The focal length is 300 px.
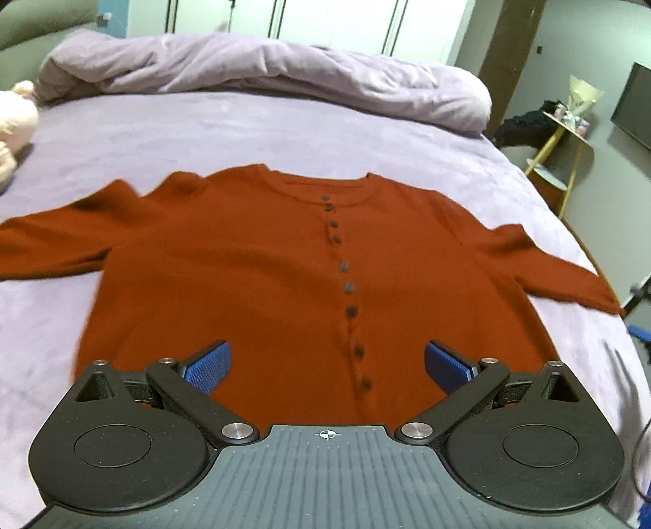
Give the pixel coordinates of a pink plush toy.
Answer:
(14, 126)

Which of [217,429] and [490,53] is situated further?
[490,53]

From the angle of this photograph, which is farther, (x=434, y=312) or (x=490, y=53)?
(x=490, y=53)

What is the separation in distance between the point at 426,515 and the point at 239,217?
34.5cm

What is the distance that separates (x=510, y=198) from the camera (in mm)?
572

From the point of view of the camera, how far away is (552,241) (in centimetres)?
49.5

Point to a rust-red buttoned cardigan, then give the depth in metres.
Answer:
(252, 269), 0.286 metres

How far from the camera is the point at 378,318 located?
0.910 ft

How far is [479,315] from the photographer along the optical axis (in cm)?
30.5

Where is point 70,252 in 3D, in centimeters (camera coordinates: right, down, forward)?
(-28.6, -1.8, 25.0)

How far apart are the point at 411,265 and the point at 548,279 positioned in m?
0.247

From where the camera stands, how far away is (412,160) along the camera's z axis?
0.587 metres

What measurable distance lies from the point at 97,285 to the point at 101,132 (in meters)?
0.483

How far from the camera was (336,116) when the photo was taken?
708 millimetres

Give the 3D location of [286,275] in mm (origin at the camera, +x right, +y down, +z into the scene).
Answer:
(-39, 7, 289)

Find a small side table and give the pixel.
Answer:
(570, 134)

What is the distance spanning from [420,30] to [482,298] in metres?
2.173

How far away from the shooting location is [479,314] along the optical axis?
304 millimetres

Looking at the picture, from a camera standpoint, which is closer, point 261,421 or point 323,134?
point 261,421

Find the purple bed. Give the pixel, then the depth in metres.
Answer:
[252,134], 0.542 metres

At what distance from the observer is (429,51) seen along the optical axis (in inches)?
66.69

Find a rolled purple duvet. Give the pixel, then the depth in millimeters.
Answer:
(261, 77), 748 millimeters
